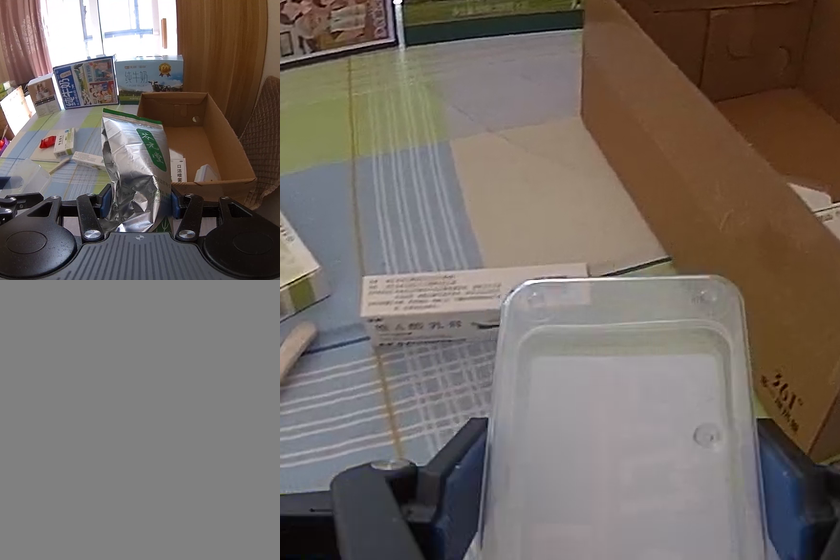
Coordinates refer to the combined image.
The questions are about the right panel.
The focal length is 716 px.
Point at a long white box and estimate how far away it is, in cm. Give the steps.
Pixel: (446, 303)
Edge pixels: (473, 269), (476, 338)
Apparent size = √((476 - 473)² + (338 - 269)²) = 69 px
Real size ≈ 3.9 cm
Depth = focal length · real size / apparent size = 716 · 3.9 / 69 = 40.5 cm
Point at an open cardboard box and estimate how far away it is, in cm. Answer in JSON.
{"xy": [732, 187], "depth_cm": 34.6}
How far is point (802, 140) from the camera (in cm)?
56.2
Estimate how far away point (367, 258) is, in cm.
43.7
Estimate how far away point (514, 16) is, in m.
0.651
